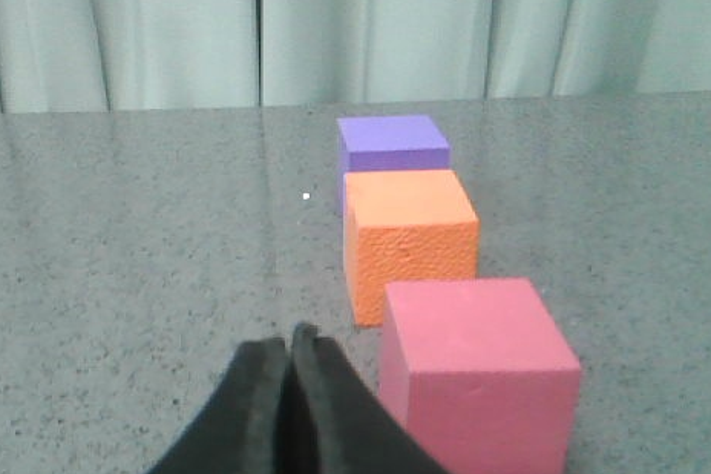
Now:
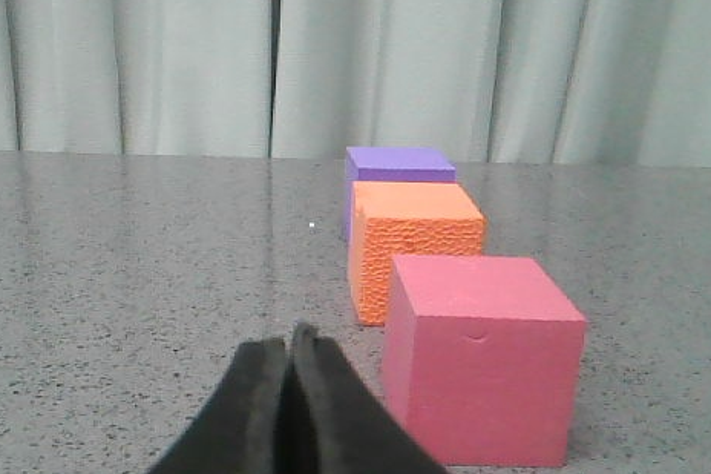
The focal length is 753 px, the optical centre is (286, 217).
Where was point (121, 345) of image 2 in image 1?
[119, 367]
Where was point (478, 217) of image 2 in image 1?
[473, 218]
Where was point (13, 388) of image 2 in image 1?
[15, 428]
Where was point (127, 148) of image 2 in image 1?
[113, 102]
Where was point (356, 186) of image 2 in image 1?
[347, 179]
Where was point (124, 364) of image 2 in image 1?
[124, 390]
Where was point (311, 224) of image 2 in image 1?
[305, 195]
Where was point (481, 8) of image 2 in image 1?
out of view
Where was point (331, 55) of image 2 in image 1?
out of view
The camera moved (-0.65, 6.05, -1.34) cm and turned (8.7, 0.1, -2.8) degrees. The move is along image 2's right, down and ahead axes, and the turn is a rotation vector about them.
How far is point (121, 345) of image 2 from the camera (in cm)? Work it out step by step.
Same point in image 1: (119, 367)
Lens distortion: small
Corrected for the turn = (119, 367) rotated by (-8.7, -0.1, 2.8) degrees = (100, 482)
Shift in y = 482 - 345 = 137 px
Pixels from centre = 482 - 217 = 265 px
Depth = (focal length * move down - pixels from centre * move ahead) / shift = (753 * 6.05 - 265 * (-1.34)) / 137 = (4555.65 - (-355.1)) / 137 = 4910.75 / 137 = 35.8 cm
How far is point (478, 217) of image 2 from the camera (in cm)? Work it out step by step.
Same point in image 1: (473, 218)
Lens distortion: small
Corrected for the turn = (473, 218) rotated by (-8.7, -0.1, 2.8) degrees = (471, 342)
Shift in y = 342 - 217 = 125 px
Pixels from centre = 342 - 217 = 125 px
Depth = (focal length * move down - pixels from centre * move ahead) / shift = (753 * 6.05 - 125 * (-1.34)) / 125 = (4555.65 - (-167.5)) / 125 = 4723.15 / 125 = 37.8 cm
